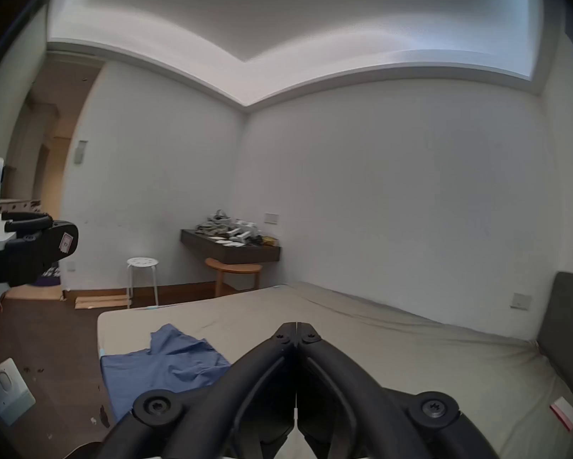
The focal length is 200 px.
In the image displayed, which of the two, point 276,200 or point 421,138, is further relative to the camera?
point 276,200

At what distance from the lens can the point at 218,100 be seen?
2.08 meters

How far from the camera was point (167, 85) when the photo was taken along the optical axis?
1580mm

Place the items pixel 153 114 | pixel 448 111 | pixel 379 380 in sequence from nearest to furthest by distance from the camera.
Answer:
pixel 379 380
pixel 448 111
pixel 153 114

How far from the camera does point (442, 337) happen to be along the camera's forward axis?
0.78m

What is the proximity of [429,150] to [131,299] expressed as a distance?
2.90 m

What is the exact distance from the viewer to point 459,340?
0.71 m

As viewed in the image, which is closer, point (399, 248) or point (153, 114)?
point (399, 248)

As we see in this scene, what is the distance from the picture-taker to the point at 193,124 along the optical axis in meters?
1.94

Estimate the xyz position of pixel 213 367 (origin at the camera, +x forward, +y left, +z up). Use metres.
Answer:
(0.466, 0.216, -0.391)

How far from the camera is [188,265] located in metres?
2.15

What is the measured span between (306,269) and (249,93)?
87.84 inches

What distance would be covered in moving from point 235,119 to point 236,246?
176.8 centimetres

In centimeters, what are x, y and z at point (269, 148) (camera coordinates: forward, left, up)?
(208.8, 18.8, 88.6)

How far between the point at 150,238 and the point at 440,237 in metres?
2.51

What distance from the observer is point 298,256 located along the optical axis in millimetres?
1763

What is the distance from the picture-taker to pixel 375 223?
135.9 cm

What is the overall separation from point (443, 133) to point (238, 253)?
1790 millimetres

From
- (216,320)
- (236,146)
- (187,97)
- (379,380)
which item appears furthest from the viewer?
(236,146)

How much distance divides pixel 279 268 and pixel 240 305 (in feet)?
2.85

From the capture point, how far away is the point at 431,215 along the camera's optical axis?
1.11 metres

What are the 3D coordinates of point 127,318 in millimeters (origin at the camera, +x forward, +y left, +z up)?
(633, 688, -364)
